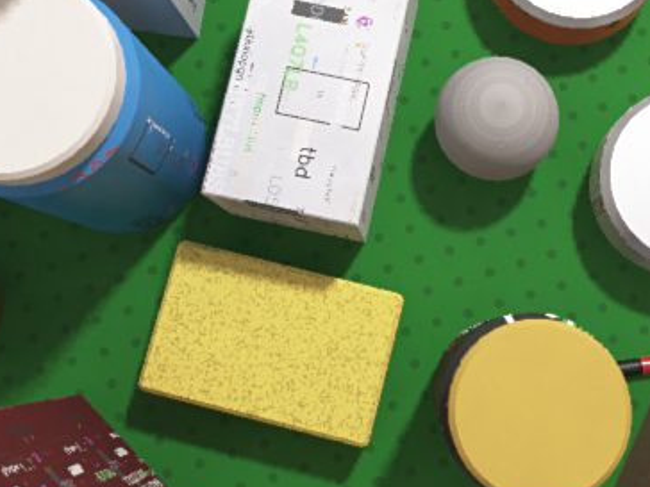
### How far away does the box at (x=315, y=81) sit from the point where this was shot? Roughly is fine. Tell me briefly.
Roughly 41cm.

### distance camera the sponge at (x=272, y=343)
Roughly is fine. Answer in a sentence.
It's about 44cm away.

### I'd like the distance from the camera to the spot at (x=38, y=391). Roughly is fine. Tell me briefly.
Looks like 48cm.

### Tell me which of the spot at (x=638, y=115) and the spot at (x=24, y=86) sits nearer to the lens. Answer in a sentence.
The spot at (x=24, y=86) is nearer.

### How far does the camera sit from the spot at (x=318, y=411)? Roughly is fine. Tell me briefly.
44cm.

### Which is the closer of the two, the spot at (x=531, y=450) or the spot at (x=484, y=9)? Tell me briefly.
Closer: the spot at (x=531, y=450)

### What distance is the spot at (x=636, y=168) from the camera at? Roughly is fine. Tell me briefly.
43cm from the camera.

